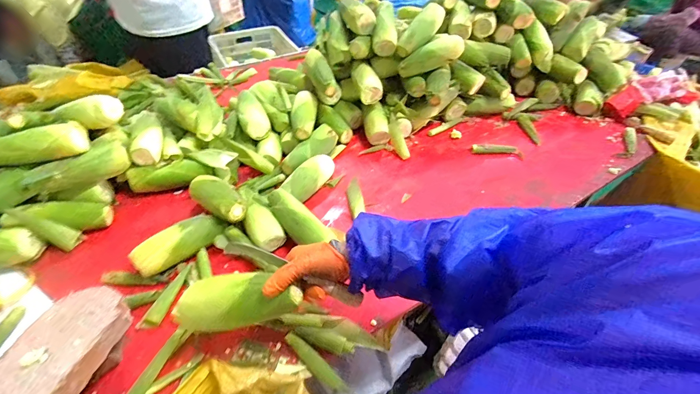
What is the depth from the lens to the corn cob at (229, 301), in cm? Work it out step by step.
Edge pixels: (171, 312), (302, 293)
True span parallel to the image plane ≈ 18.6 cm
Span in pixels = √((302 - 171)² + (312 - 293)²) = 132 px
Focal length ≈ 330 px
Distance = focal length · true span / span in pixels = 330 · 18.6 / 132 = 46.5 cm
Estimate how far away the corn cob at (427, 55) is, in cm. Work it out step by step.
Edge pixels: (398, 73), (463, 39)
True span parallel to the image plane ≈ 21.9 cm
Span in pixels = √((463 - 398)² + (73 - 39)²) = 73 px
Distance = focal length · true span / span in pixels = 330 · 21.9 / 73 = 99.0 cm
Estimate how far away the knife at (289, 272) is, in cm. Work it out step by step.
Edge pixels: (225, 253), (348, 267)
True span parallel to the image plane ≈ 17.8 cm
Span in pixels = √((348 - 225)² + (267 - 253)²) = 124 px
Distance = focal length · true span / span in pixels = 330 · 17.8 / 124 = 47.4 cm
